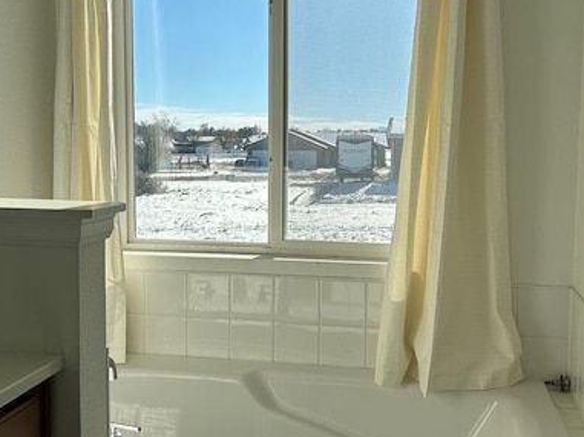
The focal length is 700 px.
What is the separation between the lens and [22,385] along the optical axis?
1.32m

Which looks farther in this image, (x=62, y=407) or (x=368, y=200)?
(x=368, y=200)

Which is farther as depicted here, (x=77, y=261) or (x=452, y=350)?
(x=452, y=350)

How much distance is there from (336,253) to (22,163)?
3.79ft

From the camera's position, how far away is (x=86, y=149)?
248 cm

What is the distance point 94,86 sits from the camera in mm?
2481

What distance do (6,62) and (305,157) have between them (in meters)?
1.08

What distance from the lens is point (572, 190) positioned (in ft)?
7.71

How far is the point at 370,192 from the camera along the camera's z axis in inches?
100

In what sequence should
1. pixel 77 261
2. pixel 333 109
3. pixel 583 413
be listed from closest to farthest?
pixel 77 261, pixel 583 413, pixel 333 109

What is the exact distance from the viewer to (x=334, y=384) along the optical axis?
2.37 metres

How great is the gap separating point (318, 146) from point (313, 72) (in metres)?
0.27

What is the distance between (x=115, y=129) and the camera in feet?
8.65

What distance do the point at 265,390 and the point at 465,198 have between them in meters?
0.93

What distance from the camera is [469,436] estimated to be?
2220mm

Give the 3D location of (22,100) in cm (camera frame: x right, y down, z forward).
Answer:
(-93, -41, 237)

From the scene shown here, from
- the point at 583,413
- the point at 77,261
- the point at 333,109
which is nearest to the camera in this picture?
the point at 77,261

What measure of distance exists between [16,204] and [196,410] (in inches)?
44.5

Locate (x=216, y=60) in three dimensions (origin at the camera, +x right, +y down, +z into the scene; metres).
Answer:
(-0.28, -0.59, 2.59)

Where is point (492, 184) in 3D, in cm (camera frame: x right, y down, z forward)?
(64, -11, 226)

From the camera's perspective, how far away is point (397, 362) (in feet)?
7.67

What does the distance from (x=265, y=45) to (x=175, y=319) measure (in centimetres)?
107
